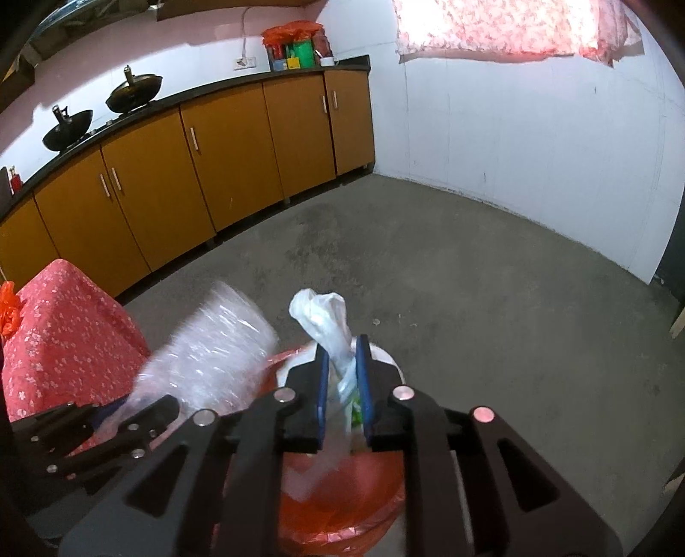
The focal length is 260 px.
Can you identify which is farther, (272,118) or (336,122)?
(336,122)

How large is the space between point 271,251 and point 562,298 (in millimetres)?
1193

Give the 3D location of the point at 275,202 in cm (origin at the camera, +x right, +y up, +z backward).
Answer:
(-35.2, 41.8, -134.5)

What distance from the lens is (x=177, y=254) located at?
1072 mm

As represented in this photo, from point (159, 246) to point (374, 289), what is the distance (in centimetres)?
96.7

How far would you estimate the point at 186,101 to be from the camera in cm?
77.6

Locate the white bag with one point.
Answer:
[325,317]

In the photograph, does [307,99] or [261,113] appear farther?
[307,99]

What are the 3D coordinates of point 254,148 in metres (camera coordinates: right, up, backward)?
(-0.417, 0.635, -1.114)

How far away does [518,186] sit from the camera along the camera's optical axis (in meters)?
1.055

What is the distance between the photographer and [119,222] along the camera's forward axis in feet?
2.629

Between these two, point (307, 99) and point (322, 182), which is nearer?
point (307, 99)

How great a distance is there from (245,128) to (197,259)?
676 millimetres

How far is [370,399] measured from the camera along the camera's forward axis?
7.7 cm

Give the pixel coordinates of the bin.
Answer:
[342, 506]

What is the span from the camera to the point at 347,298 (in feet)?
2.768

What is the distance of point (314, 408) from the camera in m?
0.073

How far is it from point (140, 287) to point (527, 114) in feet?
6.684

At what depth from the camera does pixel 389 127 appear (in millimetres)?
1453
